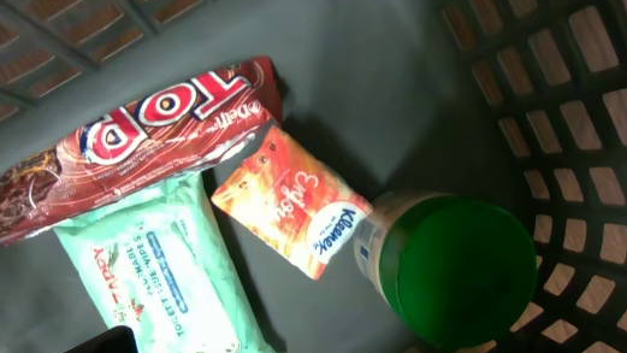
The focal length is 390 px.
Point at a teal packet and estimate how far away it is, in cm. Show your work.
Location: (145, 247)
Edges: (105, 323), (232, 268)
Apparent size = sqrt((232 - 105)^2 + (323 - 268)^2) = 138 px
Physical size ≈ 7.6 cm
Depth = focal length * physical size / apparent size = 390 * 7.6 / 138 = 21.5 cm
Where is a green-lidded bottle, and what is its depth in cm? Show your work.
Location: (444, 247)
Edges: (372, 214), (522, 312)
Apparent size = sqrt((522 - 372)^2 + (312 - 214)^2) = 179 px
Physical size ≈ 8.2 cm
Depth = focal length * physical size / apparent size = 390 * 8.2 / 179 = 17.9 cm
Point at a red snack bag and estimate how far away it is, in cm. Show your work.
Location: (179, 130)
Edges: (91, 123), (121, 197)
Apparent size = sqrt((121 - 91)^2 + (197 - 123)^2) = 80 px
Physical size ≈ 4.0 cm
Depth = focal length * physical size / apparent size = 390 * 4.0 / 80 = 19.5 cm
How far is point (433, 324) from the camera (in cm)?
16.6
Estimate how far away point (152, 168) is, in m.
0.203
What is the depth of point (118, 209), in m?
0.209
